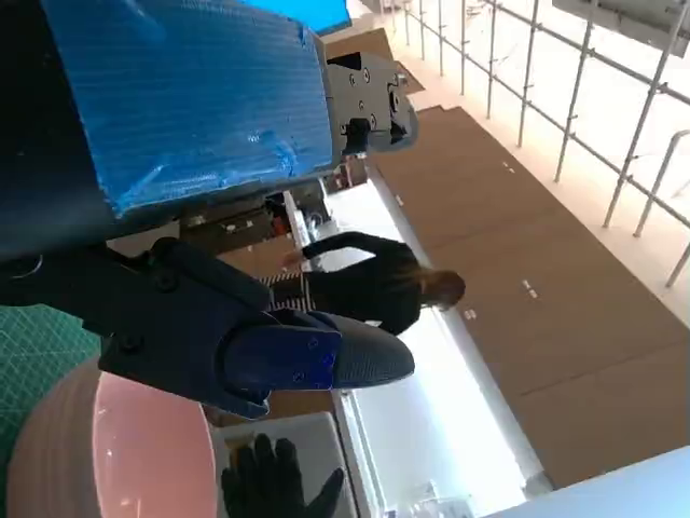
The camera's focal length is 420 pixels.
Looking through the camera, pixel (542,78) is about 346 cm away.
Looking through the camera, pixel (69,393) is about 34 cm away.
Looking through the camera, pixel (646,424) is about 168 cm away.
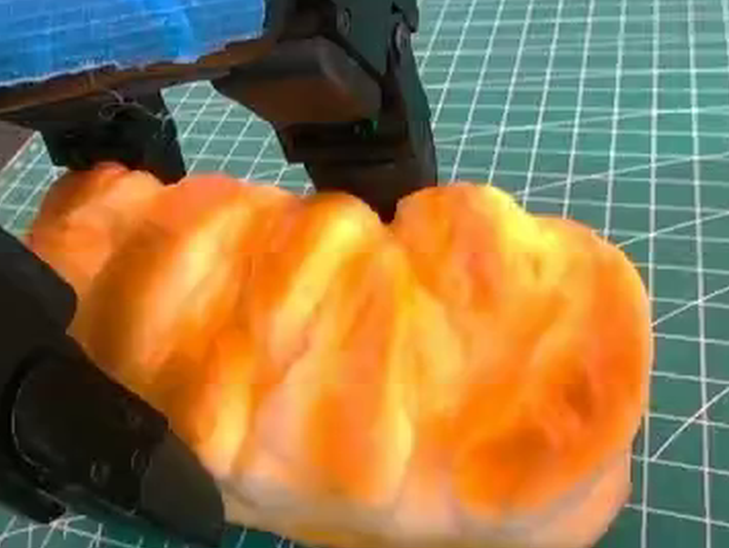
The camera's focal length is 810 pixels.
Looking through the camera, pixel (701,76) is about 23 cm away.
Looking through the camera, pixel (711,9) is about 25 cm away.
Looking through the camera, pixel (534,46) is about 25 cm away.
